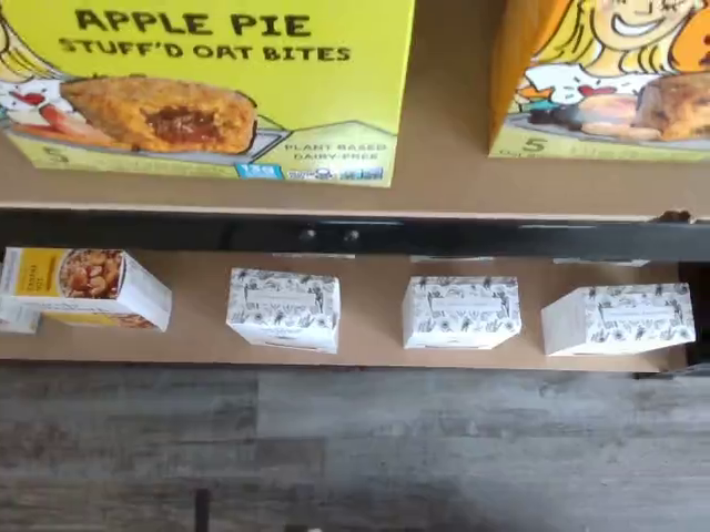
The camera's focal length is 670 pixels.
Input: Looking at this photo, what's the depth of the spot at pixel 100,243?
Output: 0.341 m
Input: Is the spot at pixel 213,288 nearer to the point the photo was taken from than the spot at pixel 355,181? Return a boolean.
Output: false
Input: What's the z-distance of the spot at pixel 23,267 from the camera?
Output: 0.747 m
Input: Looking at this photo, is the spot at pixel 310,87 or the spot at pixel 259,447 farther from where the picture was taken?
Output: the spot at pixel 259,447
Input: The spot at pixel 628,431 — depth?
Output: 0.969 m
